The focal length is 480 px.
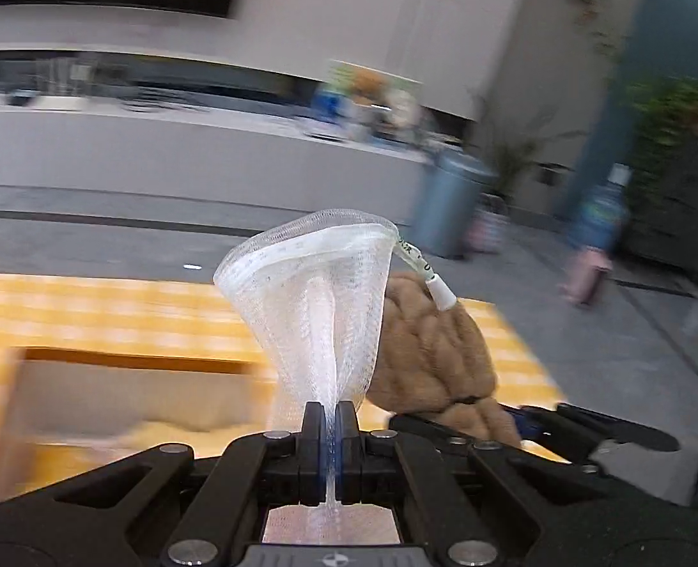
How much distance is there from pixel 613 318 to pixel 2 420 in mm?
2218

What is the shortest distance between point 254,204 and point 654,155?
89.74 inches

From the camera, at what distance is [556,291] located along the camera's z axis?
1970mm

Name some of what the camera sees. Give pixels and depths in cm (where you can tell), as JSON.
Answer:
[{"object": "brown cloth", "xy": [435, 353], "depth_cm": 24.3}, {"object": "drawstring toggle", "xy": [440, 291]}, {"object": "open cardboard box", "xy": [128, 385], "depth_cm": 37.3}, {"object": "white mesh pouch", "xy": [320, 287]}]

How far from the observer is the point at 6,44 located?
52.40 inches

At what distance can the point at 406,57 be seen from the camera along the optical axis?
1.872 meters

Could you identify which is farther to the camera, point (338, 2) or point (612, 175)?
point (612, 175)

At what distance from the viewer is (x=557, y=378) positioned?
142.7cm

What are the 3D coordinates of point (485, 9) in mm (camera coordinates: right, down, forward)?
(612, -1220, 1813)

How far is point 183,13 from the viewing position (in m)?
1.525

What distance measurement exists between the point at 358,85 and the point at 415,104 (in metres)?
0.278

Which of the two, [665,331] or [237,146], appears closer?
[237,146]

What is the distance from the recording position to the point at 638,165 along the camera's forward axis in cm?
243.3

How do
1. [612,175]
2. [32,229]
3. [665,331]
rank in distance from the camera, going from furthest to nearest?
[612,175] > [665,331] > [32,229]

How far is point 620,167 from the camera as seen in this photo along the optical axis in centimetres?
238.0

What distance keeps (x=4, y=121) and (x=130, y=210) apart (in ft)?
2.021

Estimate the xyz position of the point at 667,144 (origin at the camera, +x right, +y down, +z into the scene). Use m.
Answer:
(1.834, -0.810, 2.219)

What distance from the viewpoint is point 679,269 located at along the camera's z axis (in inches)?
115.37
